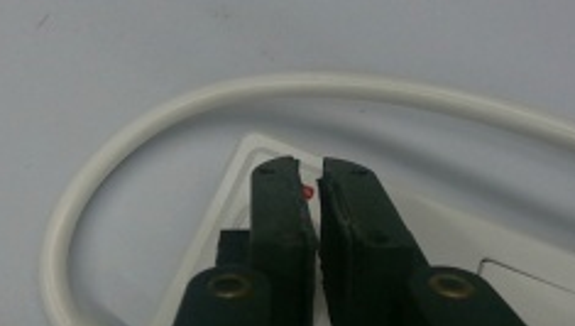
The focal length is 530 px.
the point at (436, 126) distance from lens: 15.6 cm
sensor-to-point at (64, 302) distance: 13.0 cm
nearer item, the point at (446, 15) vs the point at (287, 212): the point at (287, 212)
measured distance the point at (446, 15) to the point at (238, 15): 6.6 cm
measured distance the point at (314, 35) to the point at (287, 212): 9.6 cm
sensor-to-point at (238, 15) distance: 17.1 cm
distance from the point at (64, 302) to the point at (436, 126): 11.1 cm
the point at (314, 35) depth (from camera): 16.8 cm
